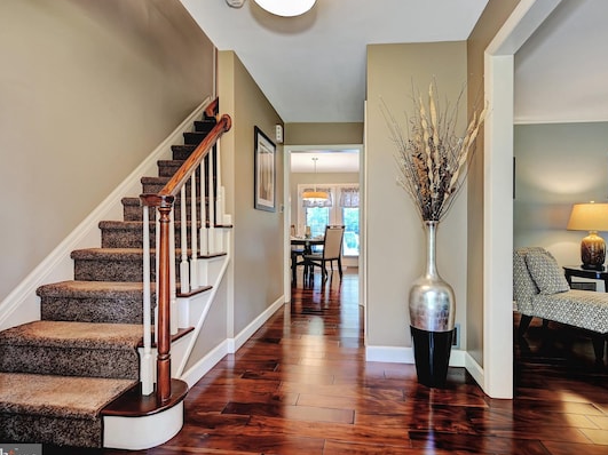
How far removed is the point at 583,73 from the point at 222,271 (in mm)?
3512

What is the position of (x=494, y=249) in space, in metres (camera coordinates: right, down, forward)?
(1.10, 0.13, 1.74)

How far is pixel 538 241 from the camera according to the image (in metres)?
3.68

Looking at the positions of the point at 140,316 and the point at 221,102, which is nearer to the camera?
the point at 140,316

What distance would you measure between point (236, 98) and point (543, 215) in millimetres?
3732

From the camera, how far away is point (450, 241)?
221 centimetres

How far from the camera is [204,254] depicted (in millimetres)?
2150

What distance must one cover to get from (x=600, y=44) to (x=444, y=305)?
231cm

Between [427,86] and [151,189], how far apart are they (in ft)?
7.83

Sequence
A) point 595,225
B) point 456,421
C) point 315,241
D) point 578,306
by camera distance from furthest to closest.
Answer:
point 315,241 > point 595,225 > point 578,306 > point 456,421

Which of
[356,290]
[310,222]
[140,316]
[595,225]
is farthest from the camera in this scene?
[310,222]

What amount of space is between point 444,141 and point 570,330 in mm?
2336

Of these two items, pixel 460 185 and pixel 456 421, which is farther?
pixel 460 185

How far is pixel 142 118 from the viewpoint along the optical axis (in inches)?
115

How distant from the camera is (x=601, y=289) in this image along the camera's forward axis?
11.7 feet

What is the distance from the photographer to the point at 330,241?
5508 mm

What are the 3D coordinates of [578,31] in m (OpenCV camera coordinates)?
(1.91, -1.37, 2.05)

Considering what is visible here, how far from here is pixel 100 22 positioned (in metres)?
2.48

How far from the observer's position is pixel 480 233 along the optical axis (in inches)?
75.5

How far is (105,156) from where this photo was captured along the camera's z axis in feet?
8.27

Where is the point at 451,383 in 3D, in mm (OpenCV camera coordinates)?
(940, 991, 1948)

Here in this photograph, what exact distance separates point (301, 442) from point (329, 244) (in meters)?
4.13

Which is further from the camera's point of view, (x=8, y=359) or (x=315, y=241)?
(x=315, y=241)
